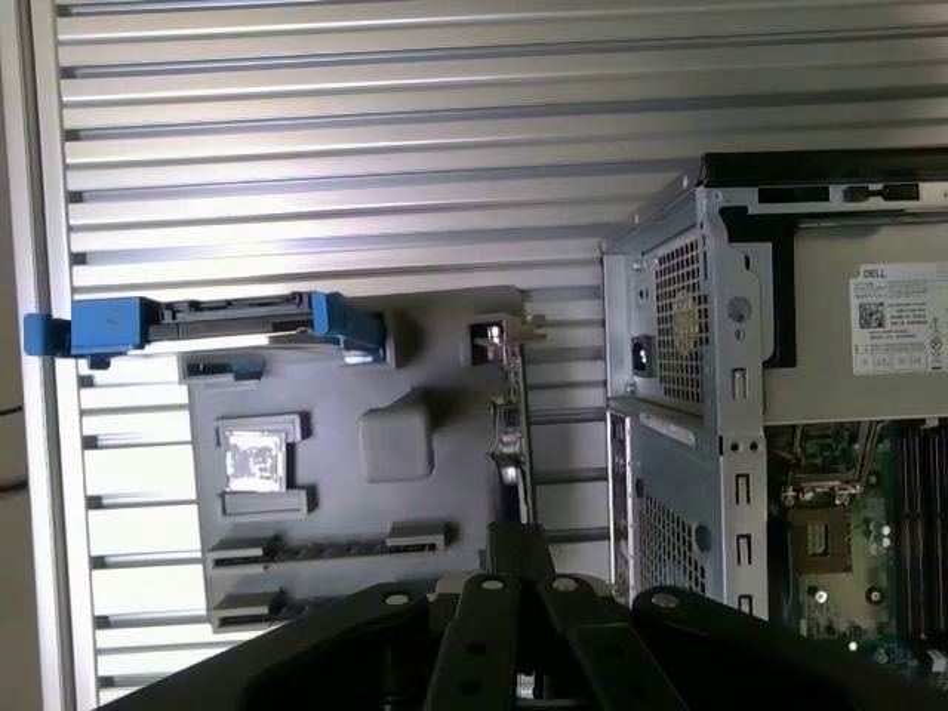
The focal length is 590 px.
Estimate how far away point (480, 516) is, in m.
0.37
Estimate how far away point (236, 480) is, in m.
0.36
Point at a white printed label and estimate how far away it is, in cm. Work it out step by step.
Position in the image: (896, 299)
Edges: (899, 264), (899, 372)
Apparent span = 372 - 264 = 108 px
Real span ~ 4.2 cm
Depth = focal length * real span / apparent span = 590 * 4.2 / 108 = 22.9 cm
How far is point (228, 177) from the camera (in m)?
0.38
